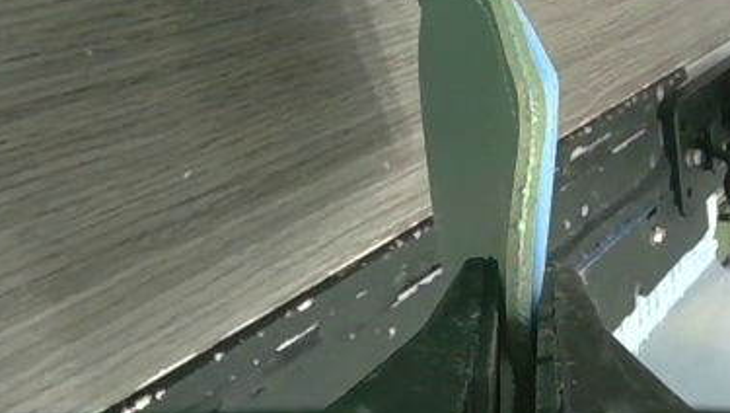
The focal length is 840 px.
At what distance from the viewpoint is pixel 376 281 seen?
0.286m

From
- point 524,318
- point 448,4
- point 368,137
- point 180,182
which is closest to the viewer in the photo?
point 524,318

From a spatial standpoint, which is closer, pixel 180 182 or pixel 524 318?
pixel 524 318

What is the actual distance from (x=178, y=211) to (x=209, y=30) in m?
0.048

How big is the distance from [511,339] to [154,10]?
15.1 cm

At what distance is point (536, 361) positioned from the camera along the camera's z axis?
0.311 feet

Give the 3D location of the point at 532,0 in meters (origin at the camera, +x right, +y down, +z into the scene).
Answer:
(0.070, -0.086, 0.344)

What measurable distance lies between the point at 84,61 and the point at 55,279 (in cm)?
5.0

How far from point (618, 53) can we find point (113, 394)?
0.286 meters

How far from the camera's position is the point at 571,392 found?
83mm

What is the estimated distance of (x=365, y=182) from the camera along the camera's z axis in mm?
279

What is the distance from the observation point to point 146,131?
22.2 centimetres

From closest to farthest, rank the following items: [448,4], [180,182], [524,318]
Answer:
[524,318] < [448,4] < [180,182]

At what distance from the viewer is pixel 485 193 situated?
134mm

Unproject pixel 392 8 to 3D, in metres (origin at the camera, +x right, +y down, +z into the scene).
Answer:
(0.010, -0.066, 0.283)

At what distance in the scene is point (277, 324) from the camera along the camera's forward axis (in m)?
0.257

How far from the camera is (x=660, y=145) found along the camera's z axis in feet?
1.459

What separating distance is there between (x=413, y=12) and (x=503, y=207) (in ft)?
0.581

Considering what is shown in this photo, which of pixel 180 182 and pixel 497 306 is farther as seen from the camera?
pixel 180 182

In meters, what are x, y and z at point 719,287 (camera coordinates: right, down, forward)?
(0.231, 0.054, 0.522)

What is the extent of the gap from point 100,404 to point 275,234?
2.53 inches

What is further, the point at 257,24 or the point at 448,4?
the point at 257,24

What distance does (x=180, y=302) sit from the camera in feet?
0.764
